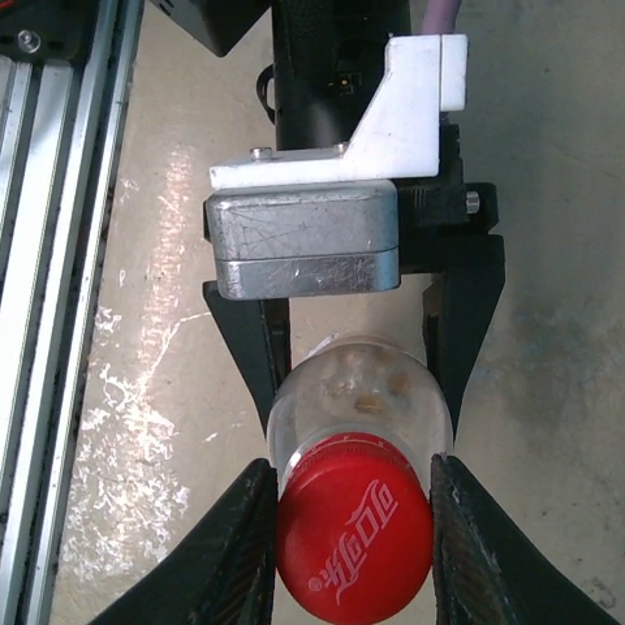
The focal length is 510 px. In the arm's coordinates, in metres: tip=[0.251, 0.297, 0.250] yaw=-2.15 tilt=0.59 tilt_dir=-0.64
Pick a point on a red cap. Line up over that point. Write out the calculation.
Red cap: pixel (354, 527)
Spot straight below the gripper: (355, 483)
Gap right in the image ~ 0.000 m
Gap up in the image ~ -0.007 m
Image right, in the arm's axes = (cos(yaw), sin(yaw)) = (cos(-2.15), sin(-2.15)) = (-0.547, -0.837)
Image up, in the arm's axes = (-sin(yaw), cos(yaw)) = (0.837, -0.547)
Move = gap right * image right + gap up * image up = 0.000 * (-0.547, -0.837) + (-0.007) * (0.837, -0.547) = (-0.006, 0.004) m
Target = tip + move = (0.251, 0.297) + (-0.006, 0.004) = (0.245, 0.301) m
Length of the move = sqrt((-0.006)**2 + 0.004**2) = 0.007 m
Lined up to begin with (within 0.02 m)? 0.007 < 0.02, so yes
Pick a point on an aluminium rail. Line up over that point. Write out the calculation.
Aluminium rail: pixel (9, 300)
Spot straight below the gripper: (355, 483)
Gap right in the image ~ -0.228 m
Gap up in the image ~ 0.067 m
Image right, in the arm's axes = (cos(yaw), sin(yaw)) = (cos(-2.15), sin(-2.15)) = (-0.547, -0.837)
Image up, in the arm's axes = (-sin(yaw), cos(yaw)) = (0.837, -0.547)
Move = gap right * image right + gap up * image up = -0.228 * (-0.547, -0.837) + 0.067 * (0.837, -0.547) = (0.181, 0.154) m
Target = tip + move = (0.251, 0.297) + (0.181, 0.154) = (0.432, 0.451) m
Length of the move = sqrt(0.181**2 + 0.154**2) = 0.238 m
Lined up to begin with (within 0.02 m)? 0.238 >= 0.02, so no
